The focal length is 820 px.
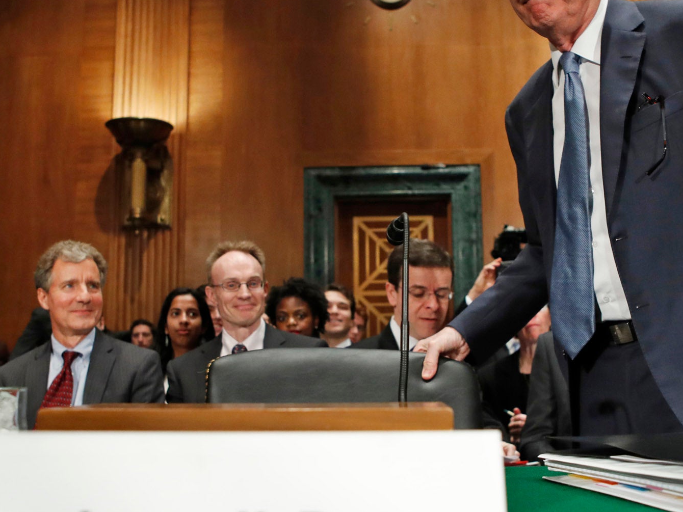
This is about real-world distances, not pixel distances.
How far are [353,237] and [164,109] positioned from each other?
1615 millimetres

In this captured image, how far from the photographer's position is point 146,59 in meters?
5.85

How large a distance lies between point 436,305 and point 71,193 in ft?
11.7

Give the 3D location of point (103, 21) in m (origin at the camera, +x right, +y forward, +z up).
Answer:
(-1.73, 6.05, 1.72)

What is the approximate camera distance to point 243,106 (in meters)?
5.82

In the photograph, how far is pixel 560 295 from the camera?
1.33 m

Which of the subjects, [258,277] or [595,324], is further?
[258,277]

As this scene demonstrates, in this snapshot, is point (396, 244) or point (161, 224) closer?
point (396, 244)

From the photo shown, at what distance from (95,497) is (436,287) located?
2.72 meters

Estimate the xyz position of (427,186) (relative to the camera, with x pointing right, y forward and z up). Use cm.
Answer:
(60, 569, 49)

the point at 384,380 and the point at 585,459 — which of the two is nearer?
the point at 585,459

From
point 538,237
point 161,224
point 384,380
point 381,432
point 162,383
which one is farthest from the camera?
point 161,224

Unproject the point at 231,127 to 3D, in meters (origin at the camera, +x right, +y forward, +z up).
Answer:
(-0.78, 5.80, 0.91)

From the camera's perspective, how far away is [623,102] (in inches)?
53.3

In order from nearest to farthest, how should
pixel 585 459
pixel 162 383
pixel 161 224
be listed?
pixel 585 459 → pixel 162 383 → pixel 161 224

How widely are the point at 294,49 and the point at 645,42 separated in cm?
469

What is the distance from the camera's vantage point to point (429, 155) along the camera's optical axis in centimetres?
570

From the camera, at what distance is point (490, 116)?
5.70 meters

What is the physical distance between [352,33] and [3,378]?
379cm

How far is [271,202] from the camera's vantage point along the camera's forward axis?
5724mm

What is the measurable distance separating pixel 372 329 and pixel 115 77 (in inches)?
101

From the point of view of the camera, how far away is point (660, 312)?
1.28m

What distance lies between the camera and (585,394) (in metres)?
1.42
